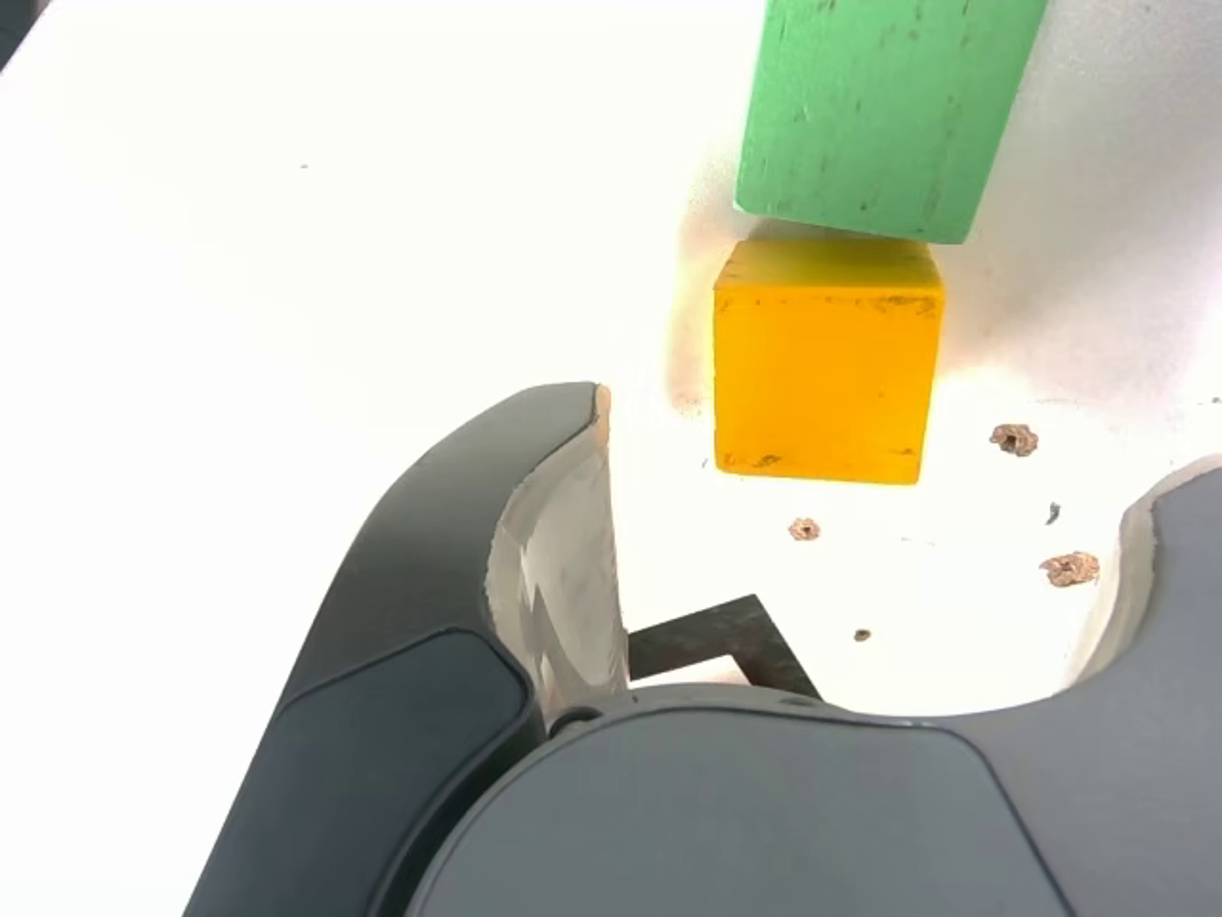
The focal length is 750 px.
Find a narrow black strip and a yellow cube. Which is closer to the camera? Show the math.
Narrow black strip: pixel (736, 629), depth ≈ 22.5 cm
Yellow cube: pixel (825, 323), depth ≈ 13.3 cm
Depths: 13.3 < 22.5
Answer: yellow cube
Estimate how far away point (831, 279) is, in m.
0.134
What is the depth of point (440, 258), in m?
0.193
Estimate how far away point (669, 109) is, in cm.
16.0
